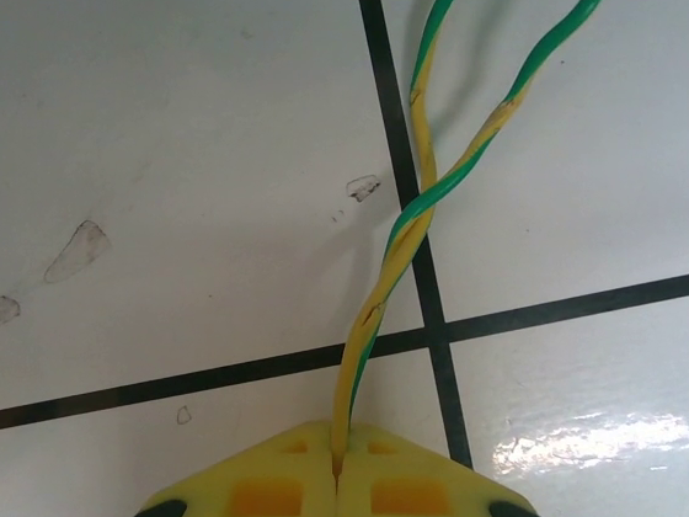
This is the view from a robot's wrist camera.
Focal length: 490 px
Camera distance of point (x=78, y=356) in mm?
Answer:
The estimated depth of point (x=78, y=356) from the camera is 94 mm.
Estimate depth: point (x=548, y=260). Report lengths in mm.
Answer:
From the viewpoint of this photo, point (x=548, y=260) is 91 mm away.
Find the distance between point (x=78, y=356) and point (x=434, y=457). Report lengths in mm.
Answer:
distance from point (x=78, y=356) to point (x=434, y=457) is roughly 70 mm
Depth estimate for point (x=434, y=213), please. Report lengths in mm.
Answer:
Relative to the camera, point (x=434, y=213) sits at a depth of 91 mm.
